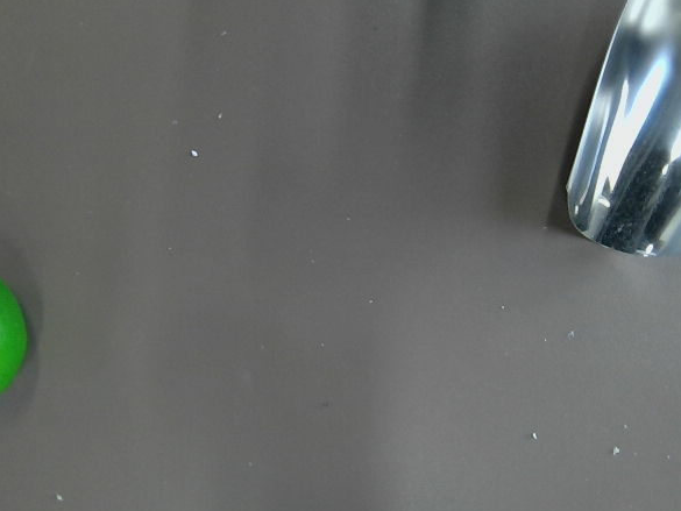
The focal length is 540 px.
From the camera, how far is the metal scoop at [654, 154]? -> The photo places the metal scoop at [654, 154] at a depth of 0.241 m.
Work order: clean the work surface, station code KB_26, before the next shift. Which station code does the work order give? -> KB_26
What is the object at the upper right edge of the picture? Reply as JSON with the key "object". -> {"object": "shiny curved metal piece, like the end of a scoop"}
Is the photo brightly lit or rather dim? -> Rather dim
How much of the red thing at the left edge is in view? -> Only part of it, and it's green, not red.
